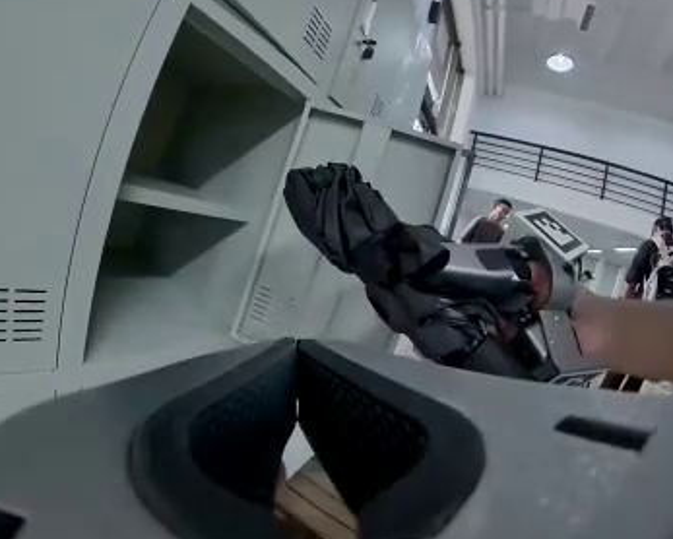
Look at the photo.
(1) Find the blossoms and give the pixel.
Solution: Not in view.
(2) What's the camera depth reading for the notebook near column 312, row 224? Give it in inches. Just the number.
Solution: Not in this picture.
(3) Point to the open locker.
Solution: column 179, row 202
